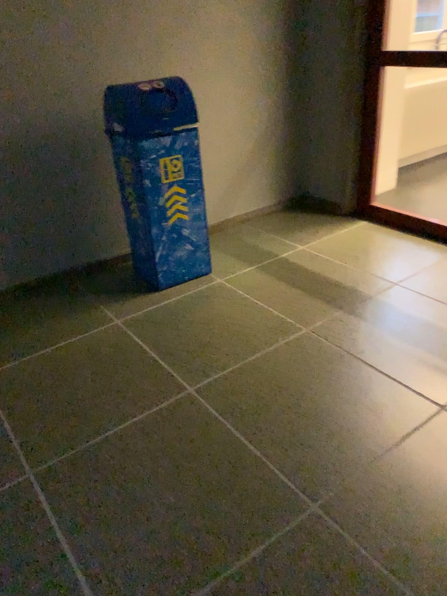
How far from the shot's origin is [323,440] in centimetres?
178

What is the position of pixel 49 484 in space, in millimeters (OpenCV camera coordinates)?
(-594, 660, 1691)

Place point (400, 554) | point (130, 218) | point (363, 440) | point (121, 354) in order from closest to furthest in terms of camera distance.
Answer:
point (400, 554)
point (363, 440)
point (121, 354)
point (130, 218)

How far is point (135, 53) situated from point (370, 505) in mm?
2599

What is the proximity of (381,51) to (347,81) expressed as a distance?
0.28 meters

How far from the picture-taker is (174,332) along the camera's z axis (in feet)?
8.09

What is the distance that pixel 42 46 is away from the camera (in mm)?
2545

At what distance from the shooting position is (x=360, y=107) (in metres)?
3.34

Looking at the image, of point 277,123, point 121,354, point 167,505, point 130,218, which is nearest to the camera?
point 167,505

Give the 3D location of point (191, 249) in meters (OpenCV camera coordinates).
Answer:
(-0.18, -0.25, 2.89)

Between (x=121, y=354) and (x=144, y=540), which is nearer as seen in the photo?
(x=144, y=540)

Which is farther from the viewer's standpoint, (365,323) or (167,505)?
(365,323)

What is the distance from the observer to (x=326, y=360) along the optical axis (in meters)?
2.18

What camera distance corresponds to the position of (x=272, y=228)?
3607 millimetres

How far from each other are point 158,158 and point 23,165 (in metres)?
0.77

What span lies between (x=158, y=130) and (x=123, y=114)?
0.19 meters

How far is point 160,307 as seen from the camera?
269 centimetres

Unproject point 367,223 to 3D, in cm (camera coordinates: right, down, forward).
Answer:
(105, -49, 356)

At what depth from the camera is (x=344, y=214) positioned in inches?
146

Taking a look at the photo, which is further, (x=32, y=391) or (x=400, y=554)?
(x=32, y=391)

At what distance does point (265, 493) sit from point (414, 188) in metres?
3.22

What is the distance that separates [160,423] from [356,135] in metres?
2.50

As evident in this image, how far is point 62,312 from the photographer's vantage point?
272 cm
